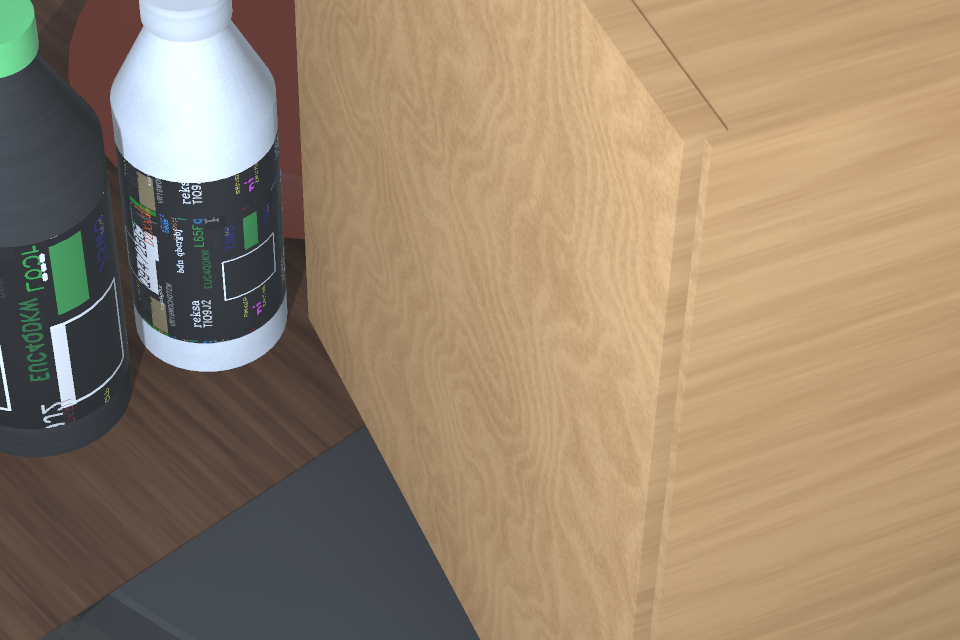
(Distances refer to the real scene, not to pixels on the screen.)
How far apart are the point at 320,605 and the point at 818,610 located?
0.20 meters

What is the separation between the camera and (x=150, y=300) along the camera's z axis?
90.5cm

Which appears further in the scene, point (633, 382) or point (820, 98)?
point (633, 382)

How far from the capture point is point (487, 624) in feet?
2.72

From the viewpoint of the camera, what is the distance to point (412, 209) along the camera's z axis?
774 millimetres

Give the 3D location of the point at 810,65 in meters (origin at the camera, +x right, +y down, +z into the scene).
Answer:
(0.075, -0.058, 0.580)

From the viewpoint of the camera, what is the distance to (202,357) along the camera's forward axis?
916 millimetres

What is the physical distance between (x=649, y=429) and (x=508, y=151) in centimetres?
8.9

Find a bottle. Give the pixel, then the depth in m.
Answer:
[200, 187], 0.856 m

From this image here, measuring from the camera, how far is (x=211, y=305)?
35.32 inches

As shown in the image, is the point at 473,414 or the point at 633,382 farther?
the point at 473,414

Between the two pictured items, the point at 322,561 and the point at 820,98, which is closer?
the point at 820,98

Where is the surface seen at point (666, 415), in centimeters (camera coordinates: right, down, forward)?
(4.6, 2.3, 62.8)

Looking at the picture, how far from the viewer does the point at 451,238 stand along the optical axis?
74.4 cm

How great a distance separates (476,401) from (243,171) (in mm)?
141

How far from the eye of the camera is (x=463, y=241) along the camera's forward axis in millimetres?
734

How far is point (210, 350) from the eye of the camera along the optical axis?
91.4 centimetres

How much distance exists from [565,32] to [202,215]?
0.28 metres
